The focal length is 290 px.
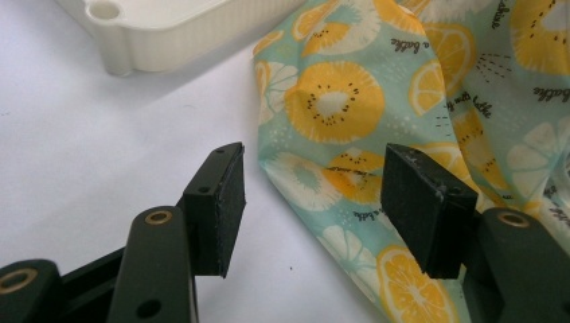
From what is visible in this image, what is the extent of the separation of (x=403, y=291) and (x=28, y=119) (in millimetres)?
210

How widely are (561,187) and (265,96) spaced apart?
0.167 meters

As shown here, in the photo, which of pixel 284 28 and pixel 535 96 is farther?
pixel 284 28

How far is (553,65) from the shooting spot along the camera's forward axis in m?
0.126

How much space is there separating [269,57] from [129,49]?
0.079 m

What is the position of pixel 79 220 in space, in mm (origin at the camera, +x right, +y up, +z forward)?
(-94, -27, 132)

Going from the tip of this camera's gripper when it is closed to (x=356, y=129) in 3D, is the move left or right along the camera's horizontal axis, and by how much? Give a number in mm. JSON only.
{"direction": "right", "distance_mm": 27}

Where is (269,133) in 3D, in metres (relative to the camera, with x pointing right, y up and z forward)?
(-0.009, 0.015, 0.160)

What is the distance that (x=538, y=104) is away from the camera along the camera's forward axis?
134 millimetres

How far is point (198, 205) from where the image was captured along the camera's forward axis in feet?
0.244

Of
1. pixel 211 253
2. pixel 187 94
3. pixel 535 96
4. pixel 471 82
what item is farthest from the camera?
pixel 187 94

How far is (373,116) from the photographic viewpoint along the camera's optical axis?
0.145 metres

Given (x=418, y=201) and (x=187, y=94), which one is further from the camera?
(x=187, y=94)

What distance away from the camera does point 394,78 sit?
0.479 feet

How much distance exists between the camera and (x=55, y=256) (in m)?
0.124

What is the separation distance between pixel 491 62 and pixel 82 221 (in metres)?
0.212

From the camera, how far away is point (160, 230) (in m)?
0.066

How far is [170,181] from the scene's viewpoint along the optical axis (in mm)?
152

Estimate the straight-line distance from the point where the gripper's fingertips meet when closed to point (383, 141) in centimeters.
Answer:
5.6

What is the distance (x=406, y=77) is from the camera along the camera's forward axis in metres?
0.145

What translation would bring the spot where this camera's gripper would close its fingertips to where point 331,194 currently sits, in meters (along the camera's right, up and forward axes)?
(0.018, -0.017, 0.062)

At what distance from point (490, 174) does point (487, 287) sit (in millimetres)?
115

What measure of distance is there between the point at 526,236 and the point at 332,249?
0.104m

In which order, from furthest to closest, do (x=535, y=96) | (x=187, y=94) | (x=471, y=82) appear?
1. (x=187, y=94)
2. (x=471, y=82)
3. (x=535, y=96)

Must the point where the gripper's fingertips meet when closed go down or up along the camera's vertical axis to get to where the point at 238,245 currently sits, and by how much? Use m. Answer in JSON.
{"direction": "down", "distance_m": 0.040}

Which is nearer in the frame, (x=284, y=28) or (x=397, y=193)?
(x=397, y=193)

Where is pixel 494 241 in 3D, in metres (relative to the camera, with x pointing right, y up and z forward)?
(0.045, -0.017, 0.063)
